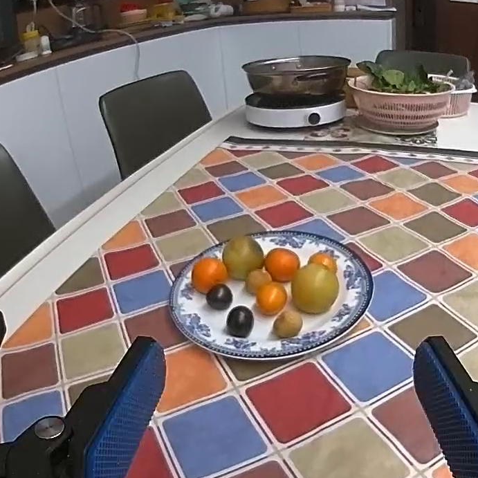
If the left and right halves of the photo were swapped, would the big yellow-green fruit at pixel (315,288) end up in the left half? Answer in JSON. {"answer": "yes"}
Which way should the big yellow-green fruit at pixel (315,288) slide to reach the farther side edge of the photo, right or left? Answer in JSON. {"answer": "left"}
